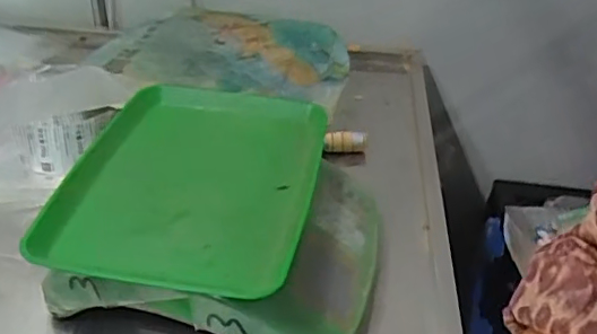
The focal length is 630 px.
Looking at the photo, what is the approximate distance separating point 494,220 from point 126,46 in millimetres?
675

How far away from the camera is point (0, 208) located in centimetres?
71.6

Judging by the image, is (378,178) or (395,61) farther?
(395,61)

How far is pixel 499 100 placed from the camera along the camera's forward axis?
45.04 inches

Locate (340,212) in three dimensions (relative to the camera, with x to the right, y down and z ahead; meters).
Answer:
(0.043, 0.047, 0.643)

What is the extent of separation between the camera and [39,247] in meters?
0.495

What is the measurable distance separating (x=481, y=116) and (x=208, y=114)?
2.085ft

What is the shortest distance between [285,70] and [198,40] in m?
0.126

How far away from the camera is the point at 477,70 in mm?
1084

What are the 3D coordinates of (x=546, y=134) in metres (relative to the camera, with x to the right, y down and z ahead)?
(0.467, -0.061, 1.187)

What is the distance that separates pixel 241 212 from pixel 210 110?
6.61 inches

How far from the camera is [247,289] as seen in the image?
19.38 inches

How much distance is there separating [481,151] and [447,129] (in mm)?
96

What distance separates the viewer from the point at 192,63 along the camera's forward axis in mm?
825

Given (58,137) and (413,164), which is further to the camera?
(413,164)

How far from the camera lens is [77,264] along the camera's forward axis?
1.617ft

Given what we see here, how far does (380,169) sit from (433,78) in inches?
12.23

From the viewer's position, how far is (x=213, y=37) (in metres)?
0.851

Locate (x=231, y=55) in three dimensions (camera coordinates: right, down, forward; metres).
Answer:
(-0.088, -0.146, 0.829)

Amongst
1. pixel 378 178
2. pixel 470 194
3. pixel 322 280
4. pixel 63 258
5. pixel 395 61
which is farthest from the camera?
pixel 470 194

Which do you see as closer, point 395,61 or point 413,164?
point 413,164

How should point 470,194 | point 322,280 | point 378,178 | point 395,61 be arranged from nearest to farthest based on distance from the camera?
point 322,280 < point 378,178 < point 395,61 < point 470,194

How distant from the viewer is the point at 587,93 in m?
1.136
